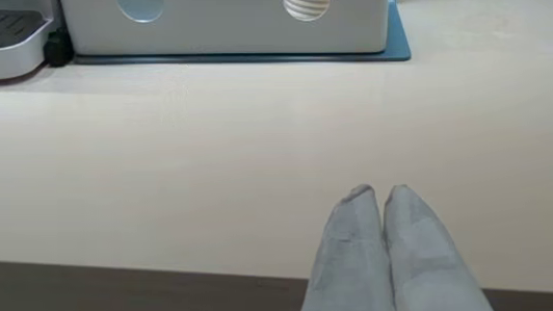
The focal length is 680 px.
Which object, the surface at (148, 191) or the surface at (496, 104), has more distance to the camera?
the surface at (496, 104)
What's the distance to the surface at (114, 309) from the camera position?
38.0 cm
For my depth test, please say which of the surface at (532, 237) and the surface at (52, 110) is the farther object.
the surface at (52, 110)
Depth of the surface at (22, 250) from the viewer?
38.1 cm
From where this photo was taken, how far away is the surface at (297, 217)?
39.5 cm
